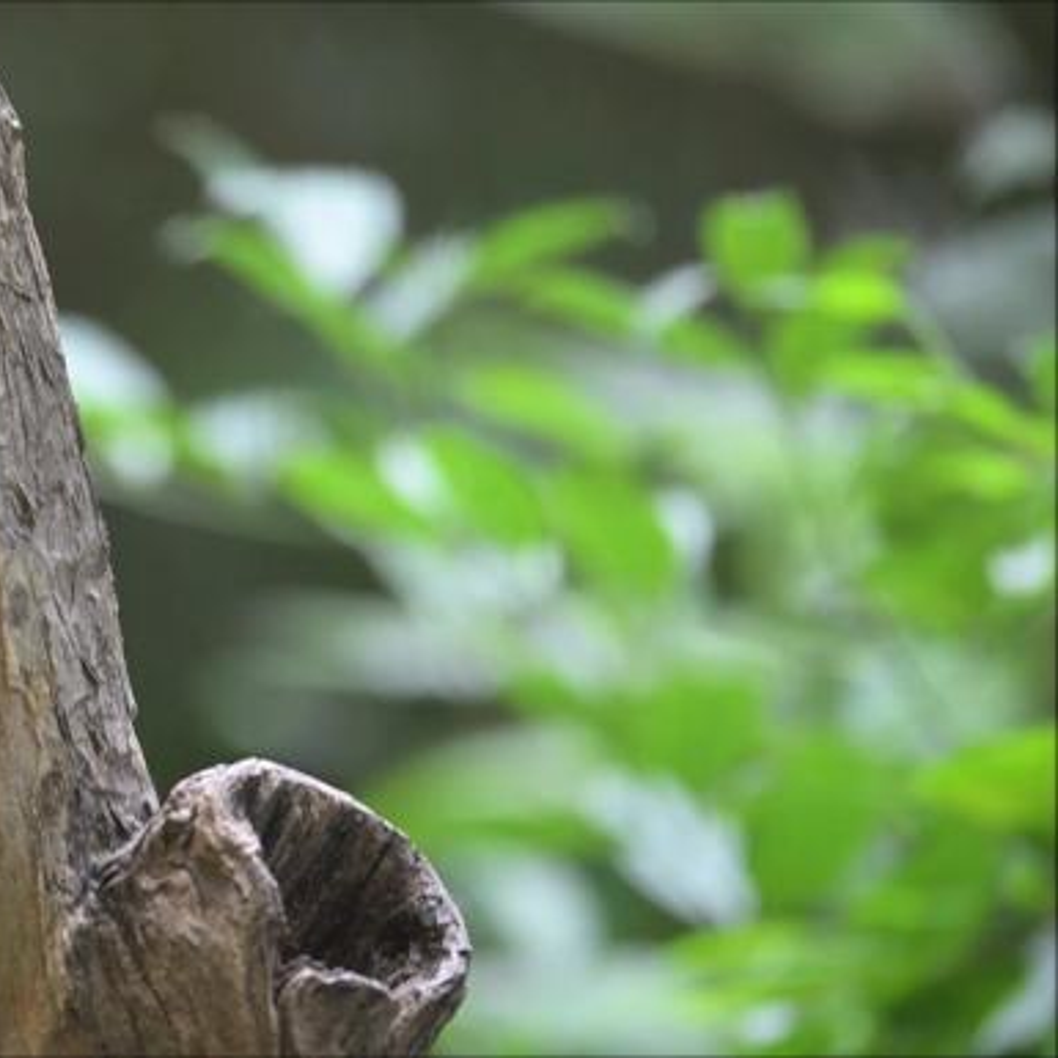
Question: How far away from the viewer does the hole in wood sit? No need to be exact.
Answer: Approximately 667 millimetres.

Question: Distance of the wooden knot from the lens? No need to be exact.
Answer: Approximately 641 millimetres.

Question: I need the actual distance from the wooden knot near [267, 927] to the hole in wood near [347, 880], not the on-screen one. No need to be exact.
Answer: Approximately 30 millimetres.

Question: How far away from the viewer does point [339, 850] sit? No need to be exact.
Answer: Approximately 667 millimetres.

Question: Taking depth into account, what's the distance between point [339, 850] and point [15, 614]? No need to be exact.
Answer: Approximately 72 millimetres.

